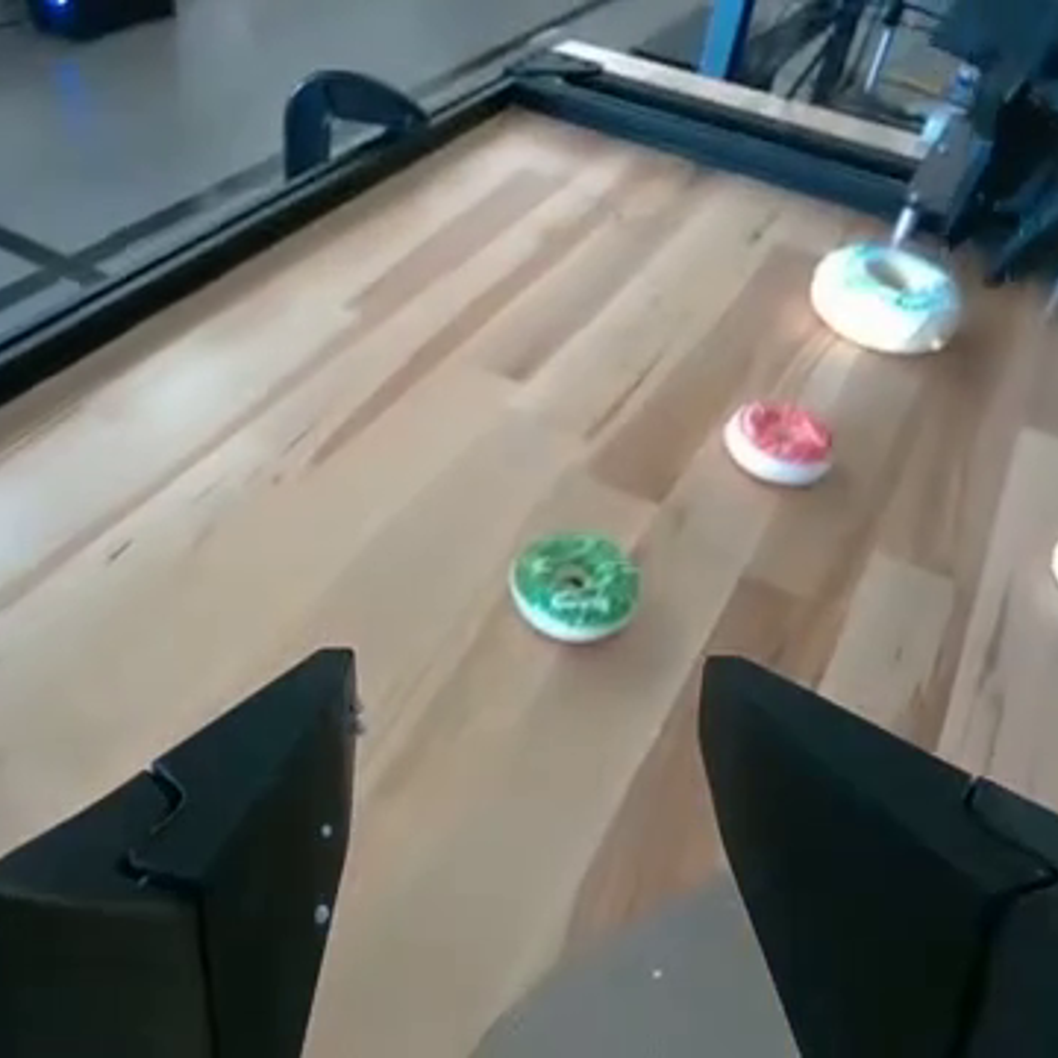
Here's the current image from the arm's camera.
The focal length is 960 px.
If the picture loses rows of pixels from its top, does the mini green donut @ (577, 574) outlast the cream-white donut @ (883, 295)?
Yes.
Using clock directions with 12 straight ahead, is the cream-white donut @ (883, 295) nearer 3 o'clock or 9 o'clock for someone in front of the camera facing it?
9 o'clock.
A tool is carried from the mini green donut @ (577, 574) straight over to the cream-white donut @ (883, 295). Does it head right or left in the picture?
Right.
